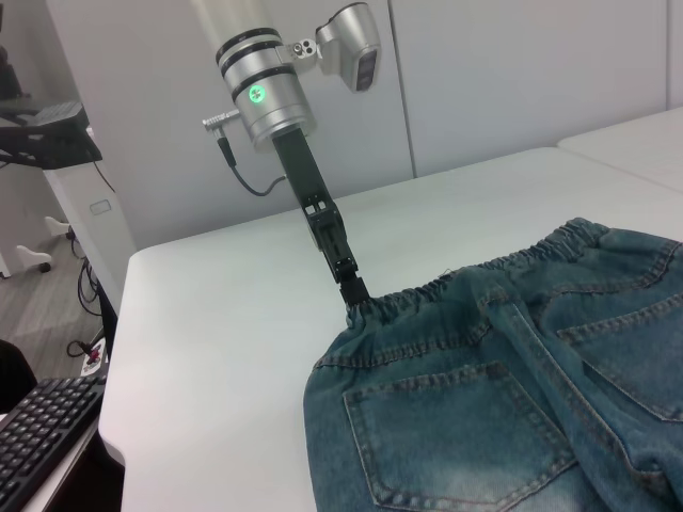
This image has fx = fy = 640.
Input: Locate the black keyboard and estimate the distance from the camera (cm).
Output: (x=43, y=432), 78.8 cm
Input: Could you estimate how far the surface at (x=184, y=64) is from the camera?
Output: 78.6 cm
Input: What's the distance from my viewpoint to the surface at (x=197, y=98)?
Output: 80.8 cm
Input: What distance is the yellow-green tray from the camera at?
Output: I don't see the yellow-green tray anywhere in the frame.
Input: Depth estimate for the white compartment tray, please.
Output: I don't see any white compartment tray in this image.
